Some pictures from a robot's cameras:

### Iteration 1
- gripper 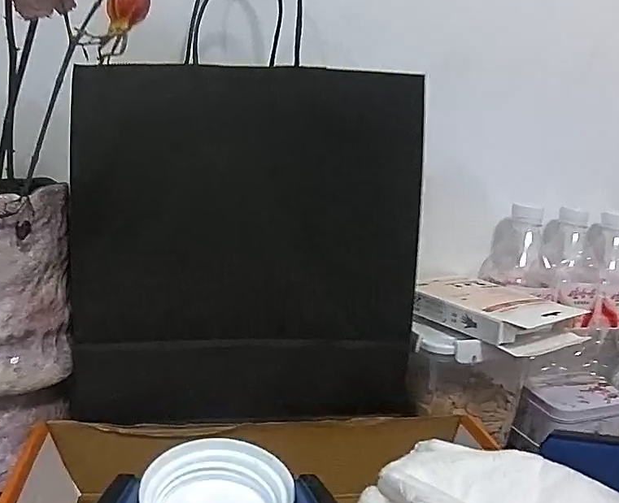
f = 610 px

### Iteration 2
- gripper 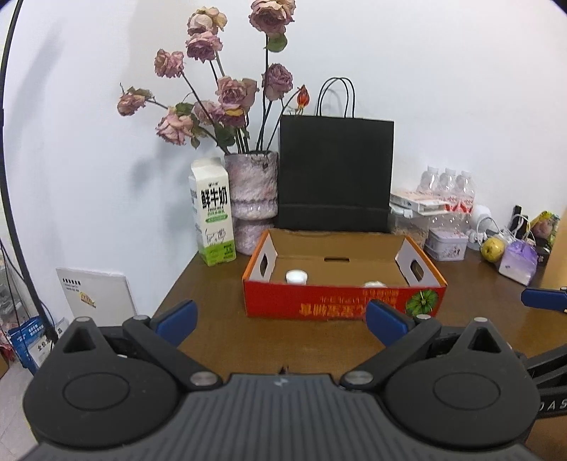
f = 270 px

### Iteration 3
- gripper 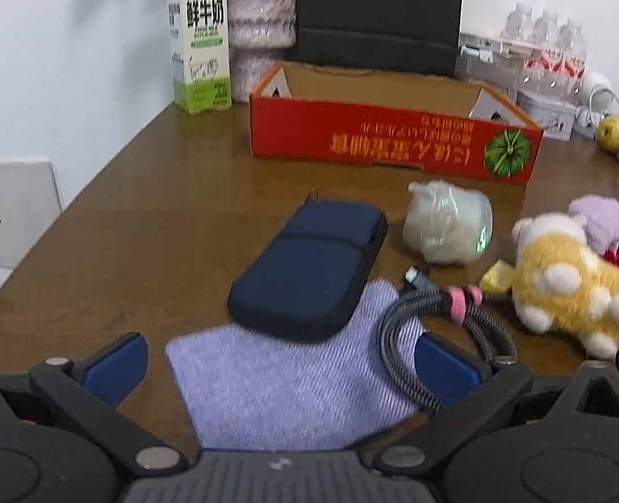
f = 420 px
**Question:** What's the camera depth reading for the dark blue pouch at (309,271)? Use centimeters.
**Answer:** 24.4

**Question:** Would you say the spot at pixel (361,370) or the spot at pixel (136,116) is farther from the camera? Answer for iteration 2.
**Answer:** spot at pixel (136,116)

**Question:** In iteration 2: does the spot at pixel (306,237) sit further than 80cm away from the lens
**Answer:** No.

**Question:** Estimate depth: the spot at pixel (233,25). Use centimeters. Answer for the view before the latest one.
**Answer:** 52.4

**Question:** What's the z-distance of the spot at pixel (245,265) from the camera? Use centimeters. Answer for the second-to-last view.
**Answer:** 58.8

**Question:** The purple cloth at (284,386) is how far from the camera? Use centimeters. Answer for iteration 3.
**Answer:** 20.4

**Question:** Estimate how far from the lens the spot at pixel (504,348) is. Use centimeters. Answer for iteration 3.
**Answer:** 22.4

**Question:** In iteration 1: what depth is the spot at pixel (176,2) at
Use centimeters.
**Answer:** 48.5

